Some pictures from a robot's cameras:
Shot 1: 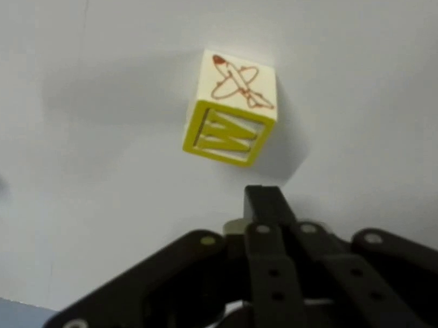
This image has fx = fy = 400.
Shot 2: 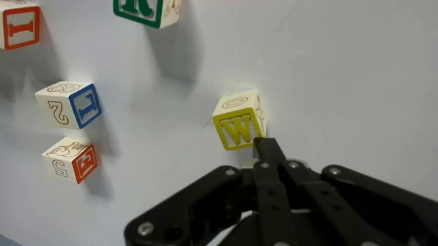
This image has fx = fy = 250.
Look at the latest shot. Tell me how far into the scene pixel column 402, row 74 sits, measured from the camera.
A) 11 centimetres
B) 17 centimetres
B)
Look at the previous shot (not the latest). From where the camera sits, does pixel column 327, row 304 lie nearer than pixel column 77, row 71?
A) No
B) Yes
B)
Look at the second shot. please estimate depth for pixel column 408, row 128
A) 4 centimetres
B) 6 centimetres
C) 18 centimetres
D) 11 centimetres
C)
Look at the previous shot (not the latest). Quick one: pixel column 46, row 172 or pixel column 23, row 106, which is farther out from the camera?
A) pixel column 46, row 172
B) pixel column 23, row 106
A)
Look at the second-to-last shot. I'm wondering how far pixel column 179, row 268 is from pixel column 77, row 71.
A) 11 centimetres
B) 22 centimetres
A)
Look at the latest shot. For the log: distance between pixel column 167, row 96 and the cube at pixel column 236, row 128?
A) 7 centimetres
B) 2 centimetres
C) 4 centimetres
A)
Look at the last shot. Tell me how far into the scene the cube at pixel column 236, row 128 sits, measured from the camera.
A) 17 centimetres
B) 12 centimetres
A)
